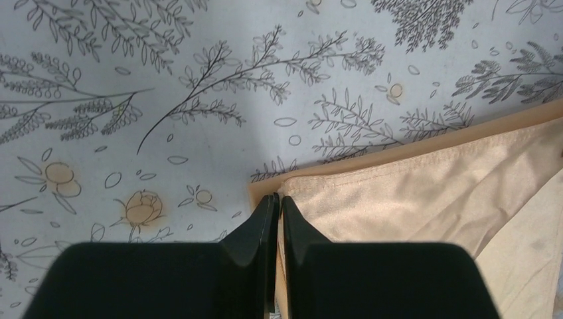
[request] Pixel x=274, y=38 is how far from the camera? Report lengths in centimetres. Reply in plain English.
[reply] It's 13.0 cm away.
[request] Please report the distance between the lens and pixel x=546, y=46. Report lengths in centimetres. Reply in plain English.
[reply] 17.1 cm or so.
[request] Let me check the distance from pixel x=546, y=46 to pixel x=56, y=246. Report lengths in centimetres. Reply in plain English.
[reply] Best guess: 29.2 cm.
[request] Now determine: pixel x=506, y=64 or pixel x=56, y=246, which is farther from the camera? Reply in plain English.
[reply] The farther one is pixel x=506, y=64.
